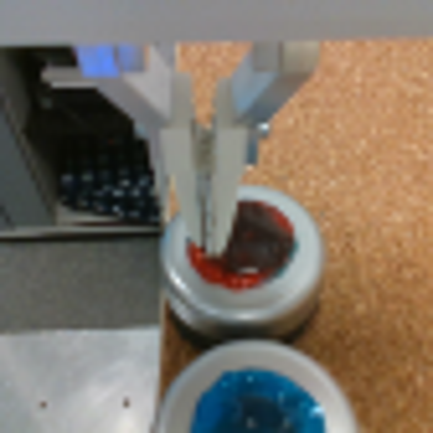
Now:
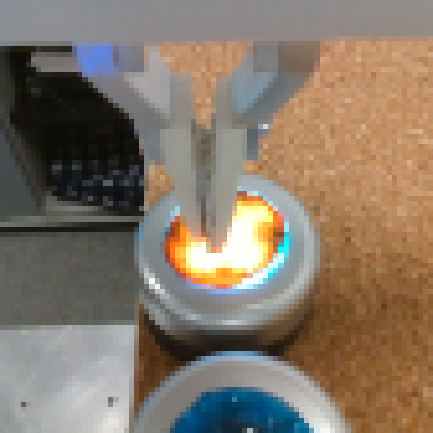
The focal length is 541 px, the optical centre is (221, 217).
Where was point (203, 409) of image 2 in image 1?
[223, 388]
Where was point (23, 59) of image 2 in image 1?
[33, 75]
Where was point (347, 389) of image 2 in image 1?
[349, 376]
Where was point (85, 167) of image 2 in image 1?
[95, 178]
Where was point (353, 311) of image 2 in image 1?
[354, 308]
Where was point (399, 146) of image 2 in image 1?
[396, 161]
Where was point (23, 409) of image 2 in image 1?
[43, 409]
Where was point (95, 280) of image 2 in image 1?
[106, 289]
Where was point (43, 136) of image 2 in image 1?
[55, 148]
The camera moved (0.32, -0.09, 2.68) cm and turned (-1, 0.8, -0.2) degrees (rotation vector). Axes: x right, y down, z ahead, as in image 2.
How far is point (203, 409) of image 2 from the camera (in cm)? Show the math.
In image 1: (223, 388)
Lens distortion: small
Corrected for the turn = (223, 388) rotated by (1, -0.8, 0.2) degrees = (215, 378)
Shift in y = 378 - 409 = -31 px
Pixels from centre = 378 - 217 = 161 px
Depth = (focal length × move down - pixels from centre × move ahead) / shift = (541 × (-0.09) - 161 × 2.68) / (-31) = (-48.69 - 431.48) / (-31) = -480.17 / (-31) = 15.5 cm
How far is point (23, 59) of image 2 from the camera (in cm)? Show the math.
In image 1: (33, 75)
Lens distortion: small
Corrected for the turn = (33, 75) rotated by (1, -0.8, 0.2) degrees = (24, 63)
Shift in y = 63 - 59 = 4 px, too small to triangulate
Depth ≈ 153.2 cm
